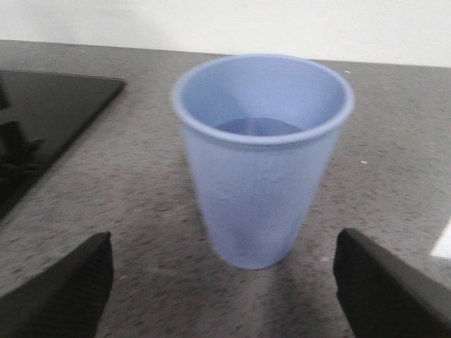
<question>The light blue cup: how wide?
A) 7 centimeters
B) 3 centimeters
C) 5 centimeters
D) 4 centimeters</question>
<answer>A</answer>
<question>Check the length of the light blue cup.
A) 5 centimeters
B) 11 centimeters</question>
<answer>B</answer>
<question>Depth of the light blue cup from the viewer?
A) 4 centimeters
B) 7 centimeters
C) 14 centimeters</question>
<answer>C</answer>
